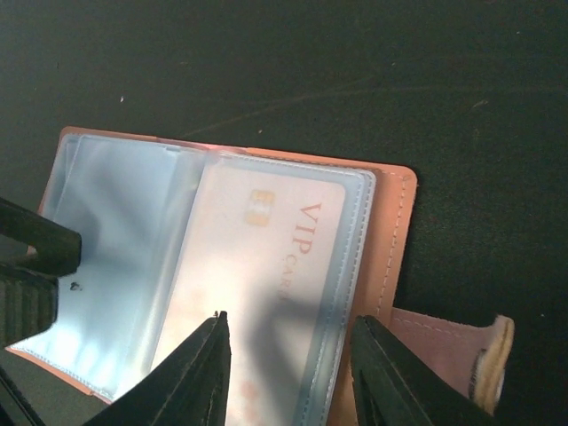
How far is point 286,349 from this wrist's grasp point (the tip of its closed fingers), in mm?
8

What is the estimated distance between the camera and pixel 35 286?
0.303 feet

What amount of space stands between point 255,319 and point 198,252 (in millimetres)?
31

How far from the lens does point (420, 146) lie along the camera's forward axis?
107mm

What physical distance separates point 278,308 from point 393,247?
1.52 inches

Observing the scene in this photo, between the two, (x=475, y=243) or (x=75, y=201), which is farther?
(x=75, y=201)

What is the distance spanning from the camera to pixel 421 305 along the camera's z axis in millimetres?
99

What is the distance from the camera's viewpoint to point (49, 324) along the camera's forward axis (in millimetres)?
97

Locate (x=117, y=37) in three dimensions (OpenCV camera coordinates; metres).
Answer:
(-0.082, -0.088, 0.172)

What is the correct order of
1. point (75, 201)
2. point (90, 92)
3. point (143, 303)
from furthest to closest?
point (90, 92) → point (75, 201) → point (143, 303)

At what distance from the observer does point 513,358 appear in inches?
3.47

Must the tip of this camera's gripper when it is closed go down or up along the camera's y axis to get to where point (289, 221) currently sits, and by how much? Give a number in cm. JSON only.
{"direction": "up", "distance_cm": 3.1}

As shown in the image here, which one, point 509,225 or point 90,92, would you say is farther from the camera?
point 90,92

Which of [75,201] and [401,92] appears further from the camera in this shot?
[75,201]

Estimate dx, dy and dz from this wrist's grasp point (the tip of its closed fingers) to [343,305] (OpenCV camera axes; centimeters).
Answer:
(1.5, -0.7, 0.3)

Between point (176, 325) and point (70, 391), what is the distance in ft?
0.224

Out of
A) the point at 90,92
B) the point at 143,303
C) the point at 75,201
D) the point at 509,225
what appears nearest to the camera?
the point at 509,225

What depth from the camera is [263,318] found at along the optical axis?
0.105 metres

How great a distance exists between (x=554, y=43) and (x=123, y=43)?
174mm

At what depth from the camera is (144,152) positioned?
137 millimetres

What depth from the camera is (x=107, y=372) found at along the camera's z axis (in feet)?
0.417

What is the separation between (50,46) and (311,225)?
7.56 inches

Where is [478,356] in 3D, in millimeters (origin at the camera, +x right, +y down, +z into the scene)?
(52, 37, 91)

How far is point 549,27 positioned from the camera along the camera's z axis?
0.099 metres

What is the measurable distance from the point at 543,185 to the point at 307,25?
0.313 ft

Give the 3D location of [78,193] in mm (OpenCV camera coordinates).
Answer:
(-87, -9, 149)

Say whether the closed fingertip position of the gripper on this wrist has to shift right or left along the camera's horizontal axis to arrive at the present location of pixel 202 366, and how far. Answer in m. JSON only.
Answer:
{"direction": "left", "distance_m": 0.018}
